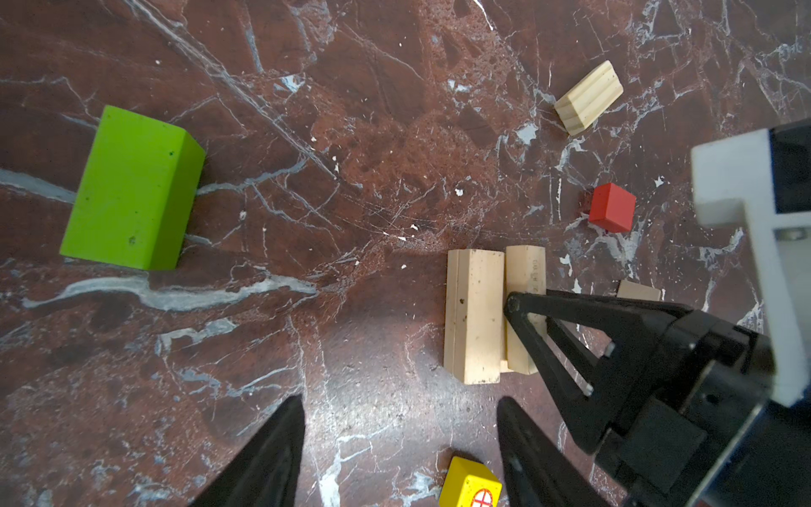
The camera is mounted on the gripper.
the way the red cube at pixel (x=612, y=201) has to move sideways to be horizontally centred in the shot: left.
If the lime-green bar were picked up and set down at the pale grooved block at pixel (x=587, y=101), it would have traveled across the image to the right.
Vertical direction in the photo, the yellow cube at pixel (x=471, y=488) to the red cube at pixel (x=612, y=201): up.
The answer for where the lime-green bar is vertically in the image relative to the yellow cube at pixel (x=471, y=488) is up.
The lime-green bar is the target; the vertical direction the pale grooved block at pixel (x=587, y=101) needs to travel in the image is down.
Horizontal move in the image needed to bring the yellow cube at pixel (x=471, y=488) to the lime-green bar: left.
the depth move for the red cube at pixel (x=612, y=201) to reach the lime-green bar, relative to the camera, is closer
